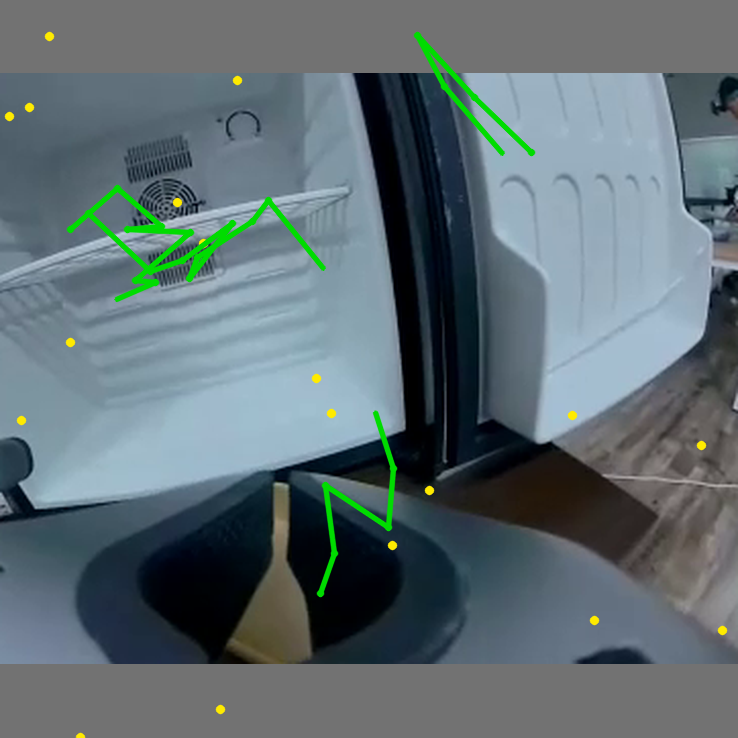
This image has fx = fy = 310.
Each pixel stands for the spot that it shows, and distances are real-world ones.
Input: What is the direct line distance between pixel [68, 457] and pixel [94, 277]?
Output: ~24.1 centimetres
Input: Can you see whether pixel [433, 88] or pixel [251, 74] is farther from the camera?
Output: Pixel [251, 74]
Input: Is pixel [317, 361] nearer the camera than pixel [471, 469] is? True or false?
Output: False
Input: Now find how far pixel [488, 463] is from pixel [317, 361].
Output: ~25.3 centimetres
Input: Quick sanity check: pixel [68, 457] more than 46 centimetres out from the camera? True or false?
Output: False
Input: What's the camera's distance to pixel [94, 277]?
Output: ~29.5 centimetres
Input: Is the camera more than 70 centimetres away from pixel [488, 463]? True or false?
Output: False
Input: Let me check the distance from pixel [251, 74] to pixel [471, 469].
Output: ~49.7 centimetres
